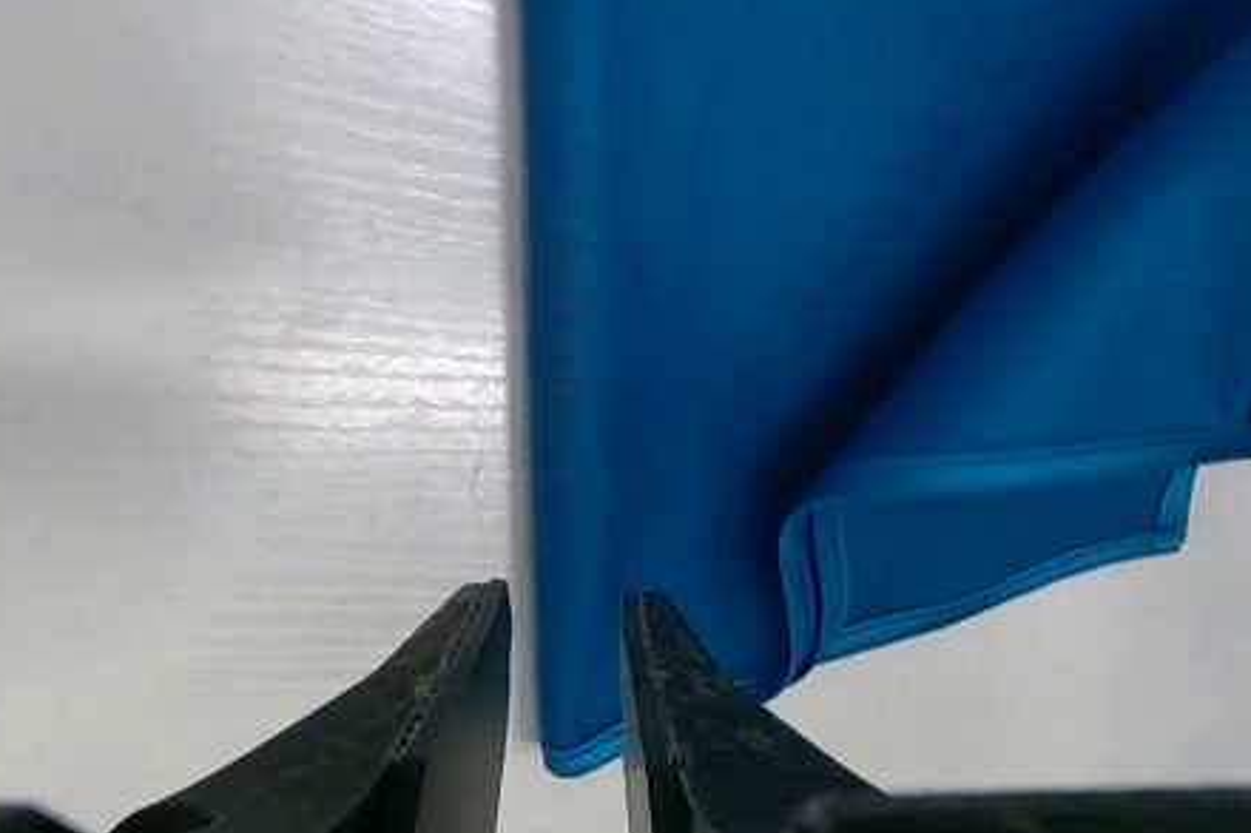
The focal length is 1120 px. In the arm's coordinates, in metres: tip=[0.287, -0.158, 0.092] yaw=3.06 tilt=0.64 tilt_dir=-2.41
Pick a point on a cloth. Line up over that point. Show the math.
Cloth: at (959, 115)
Where the gripper would land: (376, 405)
Offset right in the image ≈ 0.138 m
Offset up in the image ≈ 0.047 m
Image right, in the arm's axes = (cos(yaw), sin(yaw)) = (cos(3.06), sin(3.06)) = (-0.997, 0.082)
Image up, in the arm's axes = (-sin(yaw), cos(yaw)) = (-0.082, -0.997)
Move = offset right × image right + offset up × image up = 0.138 × (-0.997, 0.082) + 0.047 × (-0.082, -0.997) = (-0.141, -0.036) m
Target = tip + move = (0.287, -0.158) + (-0.141, -0.036) = (0.146, -0.194) m
Length of the move = √((-0.141)² + (-0.036)²) = 0.146 m
Lined up before the move (within 0.02 m)? 0.146 ≥ 0.02, so no
